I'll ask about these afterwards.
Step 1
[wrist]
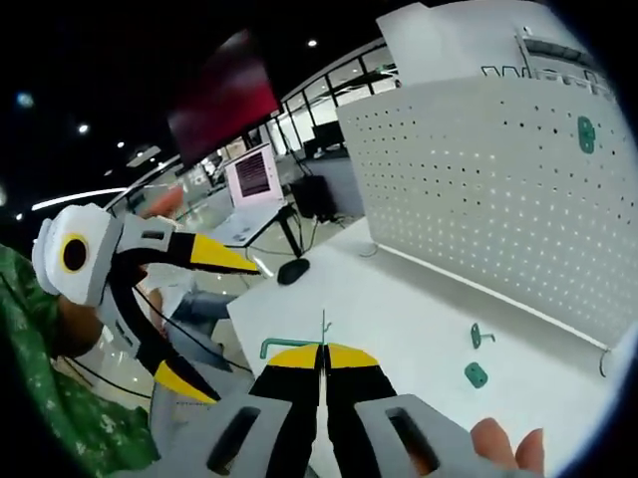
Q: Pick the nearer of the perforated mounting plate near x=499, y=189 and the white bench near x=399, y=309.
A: The perforated mounting plate.
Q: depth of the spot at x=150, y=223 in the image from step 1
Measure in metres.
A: Around 0.120 m.
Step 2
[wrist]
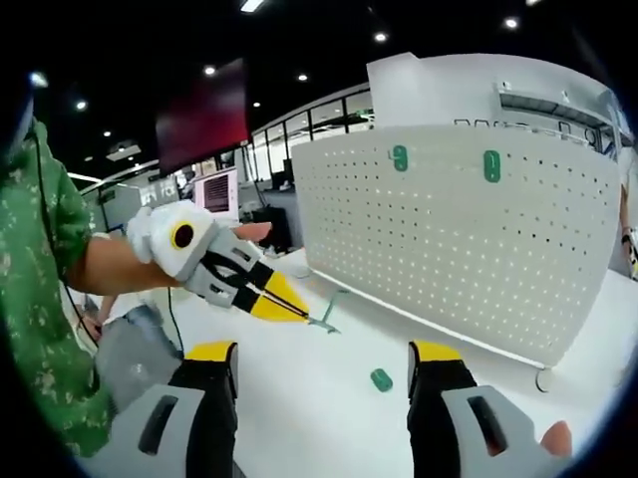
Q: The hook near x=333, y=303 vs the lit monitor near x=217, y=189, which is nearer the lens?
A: The hook.
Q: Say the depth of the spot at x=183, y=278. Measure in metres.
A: Around 0.182 m.
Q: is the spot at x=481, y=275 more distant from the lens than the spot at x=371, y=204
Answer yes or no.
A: No.
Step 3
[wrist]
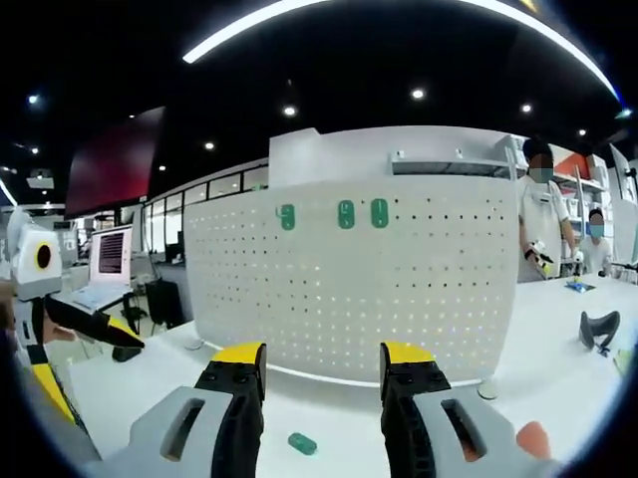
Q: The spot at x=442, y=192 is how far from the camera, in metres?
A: Around 0.274 m.
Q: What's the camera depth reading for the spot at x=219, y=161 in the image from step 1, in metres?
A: Around 4.543 m.
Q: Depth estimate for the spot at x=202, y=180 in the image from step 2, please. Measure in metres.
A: Around 0.858 m.
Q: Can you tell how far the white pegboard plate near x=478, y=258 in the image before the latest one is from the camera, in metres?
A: Around 0.262 m.
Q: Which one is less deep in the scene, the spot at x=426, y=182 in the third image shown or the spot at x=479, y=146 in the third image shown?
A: The spot at x=426, y=182 in the third image shown.
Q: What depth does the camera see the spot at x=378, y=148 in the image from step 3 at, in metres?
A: Around 2.567 m.
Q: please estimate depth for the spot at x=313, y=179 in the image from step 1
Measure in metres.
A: Around 2.549 m.
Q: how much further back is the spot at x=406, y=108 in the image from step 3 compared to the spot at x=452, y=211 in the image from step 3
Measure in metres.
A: Around 1.973 m.
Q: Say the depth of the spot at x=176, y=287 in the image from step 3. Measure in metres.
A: Around 2.066 m.
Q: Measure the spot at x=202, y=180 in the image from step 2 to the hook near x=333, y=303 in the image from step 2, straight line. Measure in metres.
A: Around 0.834 m.
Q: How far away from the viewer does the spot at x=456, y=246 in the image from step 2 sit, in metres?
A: Around 0.289 m.
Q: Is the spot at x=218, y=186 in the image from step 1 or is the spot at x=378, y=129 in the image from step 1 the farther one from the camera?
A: The spot at x=218, y=186 in the image from step 1.
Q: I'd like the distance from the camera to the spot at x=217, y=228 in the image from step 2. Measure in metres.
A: Around 0.207 m.
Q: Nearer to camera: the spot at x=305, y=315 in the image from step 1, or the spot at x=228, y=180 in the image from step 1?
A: The spot at x=305, y=315 in the image from step 1.
